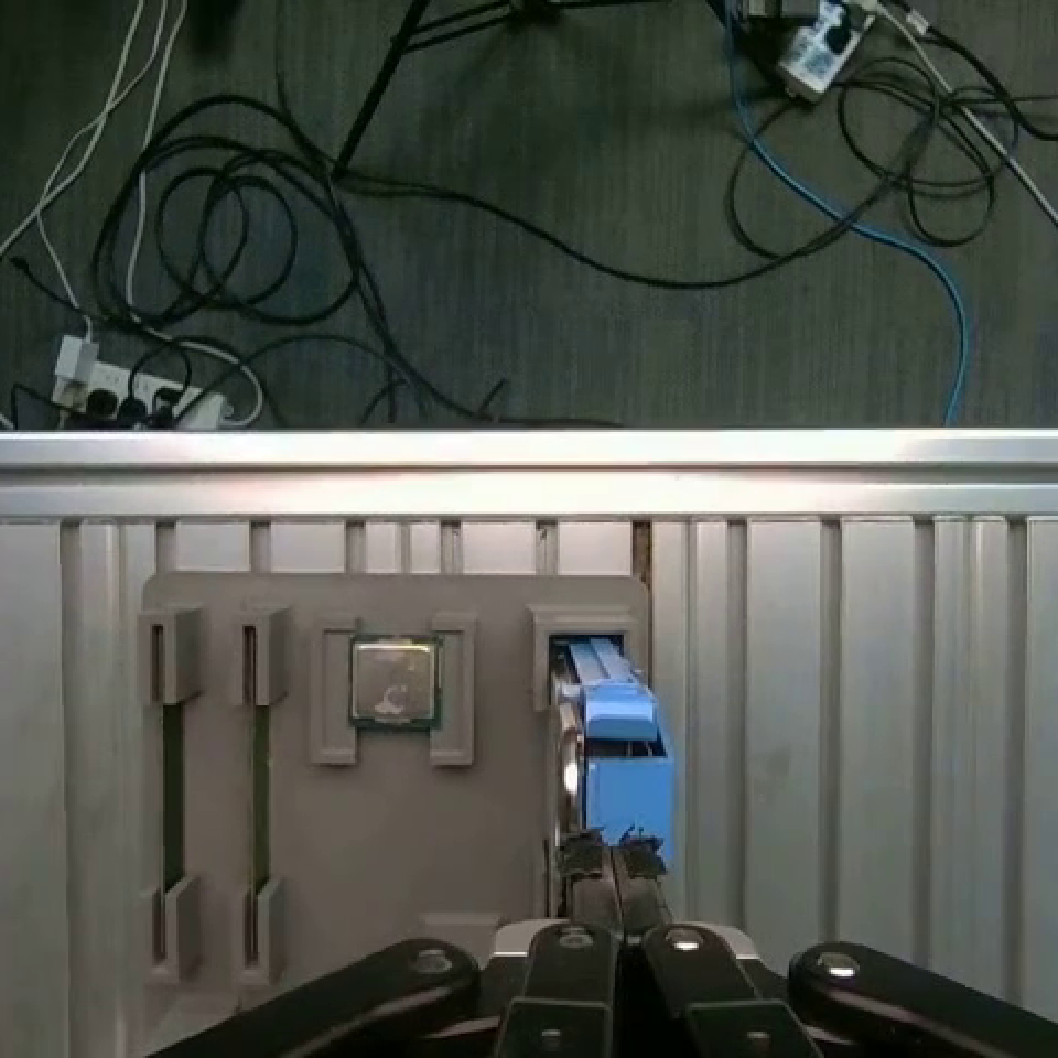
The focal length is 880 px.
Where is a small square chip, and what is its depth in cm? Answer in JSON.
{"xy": [393, 682], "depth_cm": 34.4}
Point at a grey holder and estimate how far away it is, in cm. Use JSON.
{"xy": [303, 838], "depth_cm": 35.8}
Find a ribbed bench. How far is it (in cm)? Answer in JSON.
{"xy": [940, 730], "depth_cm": 36.6}
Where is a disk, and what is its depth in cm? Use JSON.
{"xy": [609, 730], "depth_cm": 20.2}
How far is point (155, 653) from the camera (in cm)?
33.5
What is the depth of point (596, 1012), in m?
0.091
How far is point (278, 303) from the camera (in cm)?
119.0
